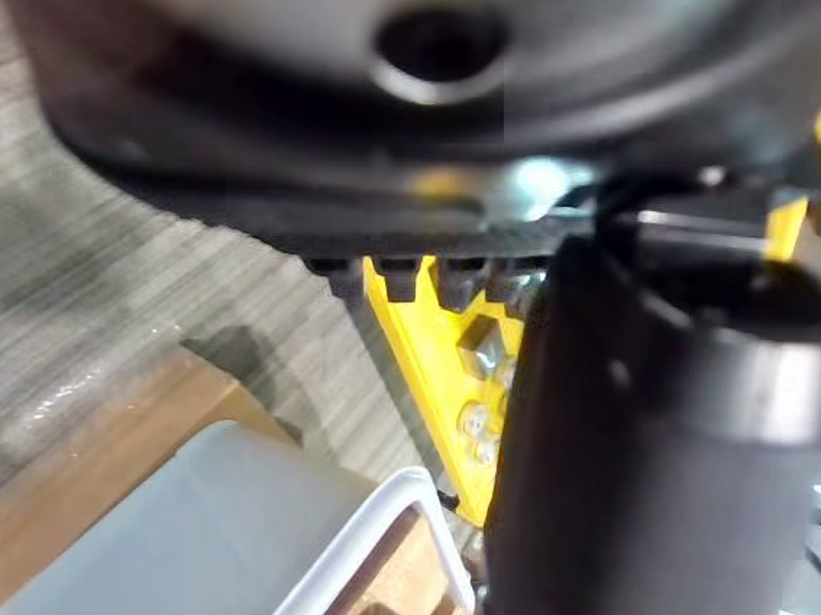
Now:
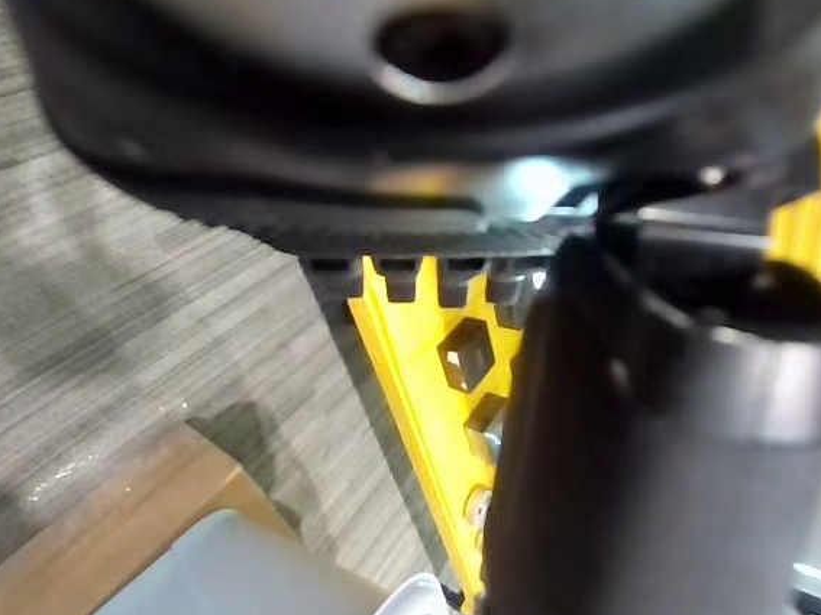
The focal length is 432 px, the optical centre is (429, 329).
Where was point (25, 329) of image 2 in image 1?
[5, 251]
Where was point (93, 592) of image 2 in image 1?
[105, 497]
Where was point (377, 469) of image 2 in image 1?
[374, 389]
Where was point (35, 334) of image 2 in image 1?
[16, 256]
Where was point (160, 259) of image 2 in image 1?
hidden
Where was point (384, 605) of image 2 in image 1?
[375, 493]
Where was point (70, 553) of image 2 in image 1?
[80, 465]
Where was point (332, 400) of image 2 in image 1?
[326, 324]
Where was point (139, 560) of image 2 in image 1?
[146, 468]
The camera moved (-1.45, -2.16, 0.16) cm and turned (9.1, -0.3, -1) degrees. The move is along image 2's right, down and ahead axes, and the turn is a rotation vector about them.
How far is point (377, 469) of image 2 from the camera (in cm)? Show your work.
Match in image 1: (374, 389)
Lens distortion: small
With the camera's turn undone = (374, 389) rotated by (-9.1, 0.3, 1) degrees = (373, 460)
Shift in y = 460 - 469 = -9 px, too small to triangulate
Estimated depth ~ 116.9 cm
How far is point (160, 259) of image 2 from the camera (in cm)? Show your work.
Match in image 1: hidden, so can't triangulate
Estimated depth ~ 66.6 cm
